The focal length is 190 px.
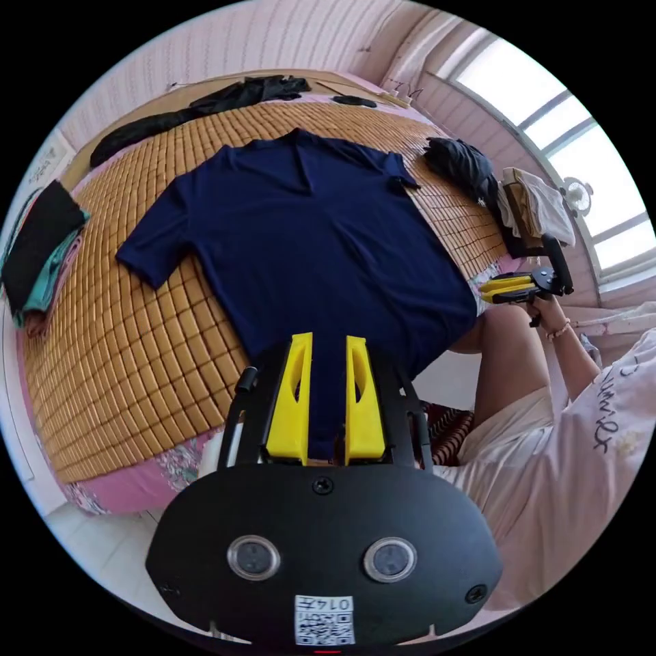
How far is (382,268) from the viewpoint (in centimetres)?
31.4

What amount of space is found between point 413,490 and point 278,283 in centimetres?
27.2

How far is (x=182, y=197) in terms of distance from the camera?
23.0 centimetres

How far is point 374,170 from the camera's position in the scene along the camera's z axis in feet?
1.181

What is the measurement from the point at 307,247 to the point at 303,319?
0.118 meters

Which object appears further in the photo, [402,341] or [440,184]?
[440,184]

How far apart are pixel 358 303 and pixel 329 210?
0.600 feet

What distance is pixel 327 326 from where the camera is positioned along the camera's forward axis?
27.7 cm

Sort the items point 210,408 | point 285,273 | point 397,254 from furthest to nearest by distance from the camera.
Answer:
1. point 397,254
2. point 285,273
3. point 210,408

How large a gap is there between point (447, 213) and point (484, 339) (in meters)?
0.357

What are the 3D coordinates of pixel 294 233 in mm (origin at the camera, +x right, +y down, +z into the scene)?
(-58, -164, 282)

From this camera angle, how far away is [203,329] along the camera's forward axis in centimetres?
22.7

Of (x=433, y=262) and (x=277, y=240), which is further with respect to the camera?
(x=433, y=262)

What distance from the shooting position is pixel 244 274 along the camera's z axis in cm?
25.4

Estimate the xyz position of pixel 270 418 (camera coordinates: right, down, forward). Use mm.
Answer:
(-24, 33, 70)

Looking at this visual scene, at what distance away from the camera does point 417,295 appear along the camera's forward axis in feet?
1.064

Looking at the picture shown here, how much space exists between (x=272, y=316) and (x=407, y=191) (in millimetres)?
448

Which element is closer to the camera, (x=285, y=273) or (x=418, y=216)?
(x=285, y=273)

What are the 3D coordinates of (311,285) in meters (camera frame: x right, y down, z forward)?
(-0.029, -0.074, 0.278)

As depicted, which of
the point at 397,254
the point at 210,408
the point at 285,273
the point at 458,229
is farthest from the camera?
the point at 458,229

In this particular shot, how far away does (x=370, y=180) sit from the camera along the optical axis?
1.149 feet

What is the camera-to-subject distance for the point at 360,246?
1.006ft

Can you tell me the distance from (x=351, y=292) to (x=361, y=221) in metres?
0.153
